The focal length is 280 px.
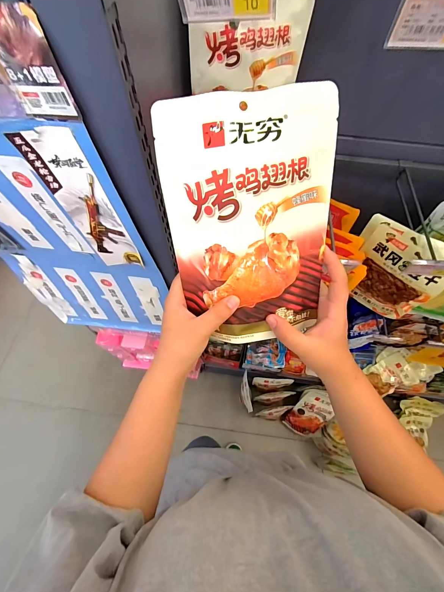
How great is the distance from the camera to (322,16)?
0.447m

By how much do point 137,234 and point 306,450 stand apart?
3.834ft

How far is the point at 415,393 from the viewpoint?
1150mm

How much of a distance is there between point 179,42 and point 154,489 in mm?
595

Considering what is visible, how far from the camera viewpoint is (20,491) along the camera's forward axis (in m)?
1.491

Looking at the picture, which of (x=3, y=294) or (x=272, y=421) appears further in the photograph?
(x=3, y=294)

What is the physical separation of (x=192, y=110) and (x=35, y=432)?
1.862 metres

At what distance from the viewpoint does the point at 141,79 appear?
1.325 ft

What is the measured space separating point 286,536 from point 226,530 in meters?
0.051

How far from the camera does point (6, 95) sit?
28.7 centimetres

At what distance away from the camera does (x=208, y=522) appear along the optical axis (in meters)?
0.230

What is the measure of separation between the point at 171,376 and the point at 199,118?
0.832 ft

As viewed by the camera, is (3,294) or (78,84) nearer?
(78,84)

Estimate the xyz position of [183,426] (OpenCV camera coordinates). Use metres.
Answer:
(-0.178, 0.602, 1.281)

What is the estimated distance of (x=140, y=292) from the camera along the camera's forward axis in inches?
24.46

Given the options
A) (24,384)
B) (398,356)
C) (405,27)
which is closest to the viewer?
(405,27)

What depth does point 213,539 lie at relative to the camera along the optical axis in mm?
217

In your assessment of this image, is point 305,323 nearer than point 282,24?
Yes

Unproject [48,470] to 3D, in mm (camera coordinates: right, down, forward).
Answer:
(-1000, 1008, 1605)

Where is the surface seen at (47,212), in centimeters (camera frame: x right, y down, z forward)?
(-27.6, -13.2, 44.4)

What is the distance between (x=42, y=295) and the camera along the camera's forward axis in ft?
2.267

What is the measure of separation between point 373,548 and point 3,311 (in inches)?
69.19

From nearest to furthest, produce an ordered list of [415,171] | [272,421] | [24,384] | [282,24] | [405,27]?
[405,27] → [282,24] → [415,171] → [272,421] → [24,384]
